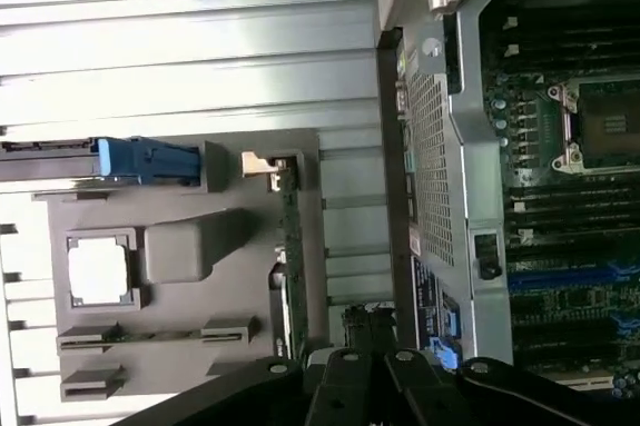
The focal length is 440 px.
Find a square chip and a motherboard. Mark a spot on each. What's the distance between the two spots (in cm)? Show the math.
Square chip: at (616, 109), depth: about 33.6 cm
Motherboard: at (601, 176), depth: about 33.9 cm
Difference across the image: about 5.3 cm
Depth difference = 33.9 - 33.6 = 0.3 cm
Straight-line distance = sqrt(difference across the image^2 + depth difference^2) = sqrt(5.3^2 + 0.3^2) = 5.3 cm
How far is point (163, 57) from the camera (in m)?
0.353
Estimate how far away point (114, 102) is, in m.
0.355
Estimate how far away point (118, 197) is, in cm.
35.2
